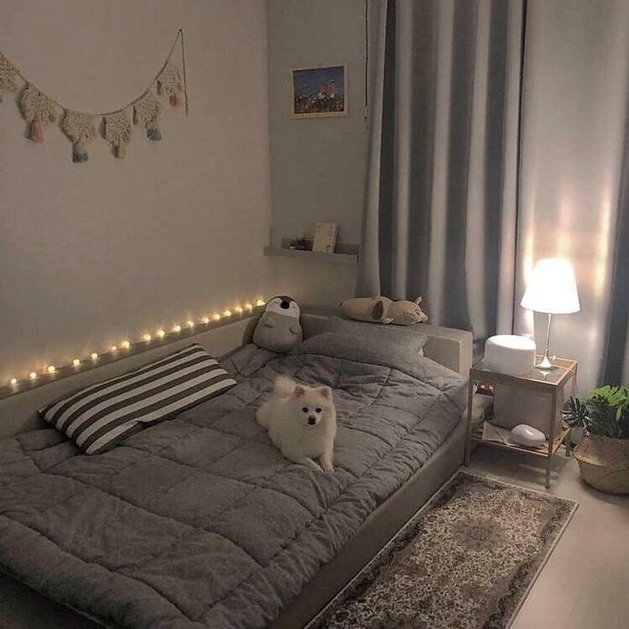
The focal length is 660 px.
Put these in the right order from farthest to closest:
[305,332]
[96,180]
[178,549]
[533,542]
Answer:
[305,332] > [96,180] > [533,542] > [178,549]

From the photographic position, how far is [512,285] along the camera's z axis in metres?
3.26

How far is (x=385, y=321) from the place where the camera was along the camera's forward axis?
11.3ft

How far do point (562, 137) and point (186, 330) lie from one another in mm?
2074

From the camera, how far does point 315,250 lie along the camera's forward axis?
3846 mm

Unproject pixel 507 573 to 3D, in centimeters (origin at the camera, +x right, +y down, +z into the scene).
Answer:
(68, 91, 230)

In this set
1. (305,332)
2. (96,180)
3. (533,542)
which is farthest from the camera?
(305,332)

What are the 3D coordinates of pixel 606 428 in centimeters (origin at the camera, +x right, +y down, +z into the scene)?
(125, 49, 280)

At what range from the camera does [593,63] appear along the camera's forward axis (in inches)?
114

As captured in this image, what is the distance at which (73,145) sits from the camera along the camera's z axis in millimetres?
2852

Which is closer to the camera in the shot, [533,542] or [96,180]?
[533,542]

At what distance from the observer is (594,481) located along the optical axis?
287cm

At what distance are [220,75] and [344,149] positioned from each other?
2.57 ft

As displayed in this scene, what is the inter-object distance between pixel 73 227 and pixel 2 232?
33 centimetres

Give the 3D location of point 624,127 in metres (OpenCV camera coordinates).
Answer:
(1.35, -0.81, 2.85)

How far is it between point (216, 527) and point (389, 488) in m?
0.68

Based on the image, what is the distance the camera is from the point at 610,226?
2943 mm

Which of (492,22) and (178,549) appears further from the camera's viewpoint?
(492,22)

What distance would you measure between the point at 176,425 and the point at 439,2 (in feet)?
7.73

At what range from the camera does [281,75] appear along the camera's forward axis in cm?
382

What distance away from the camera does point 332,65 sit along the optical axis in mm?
3635

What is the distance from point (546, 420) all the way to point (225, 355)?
1717 millimetres

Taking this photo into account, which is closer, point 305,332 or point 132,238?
point 132,238
